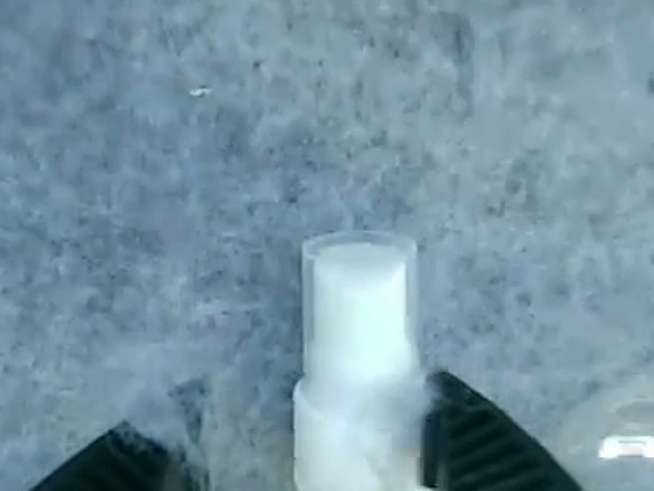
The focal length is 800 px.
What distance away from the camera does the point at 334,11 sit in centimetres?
12.0

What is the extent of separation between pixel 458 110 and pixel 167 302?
56 millimetres

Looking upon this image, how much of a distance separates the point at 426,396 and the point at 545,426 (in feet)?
0.094

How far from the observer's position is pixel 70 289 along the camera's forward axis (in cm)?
13.3

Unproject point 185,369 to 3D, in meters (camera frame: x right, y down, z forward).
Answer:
(-0.025, 0.022, 0.138)

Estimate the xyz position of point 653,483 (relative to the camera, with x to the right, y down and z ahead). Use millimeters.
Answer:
(57, 42, 147)

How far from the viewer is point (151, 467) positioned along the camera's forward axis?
11.2cm

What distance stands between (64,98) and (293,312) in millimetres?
51

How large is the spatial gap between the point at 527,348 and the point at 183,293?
59 mm

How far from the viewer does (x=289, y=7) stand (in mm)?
120

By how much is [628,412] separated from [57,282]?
10.0 centimetres

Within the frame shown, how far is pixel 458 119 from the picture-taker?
4.94 inches

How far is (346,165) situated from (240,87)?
2.0cm

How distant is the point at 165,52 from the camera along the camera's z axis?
12.1 cm

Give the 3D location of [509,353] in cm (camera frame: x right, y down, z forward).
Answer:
(3.1, 1.8, 13.8)

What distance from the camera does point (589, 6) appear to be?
121 mm

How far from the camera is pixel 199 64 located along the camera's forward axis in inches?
4.80

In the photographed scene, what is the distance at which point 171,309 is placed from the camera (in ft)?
0.441
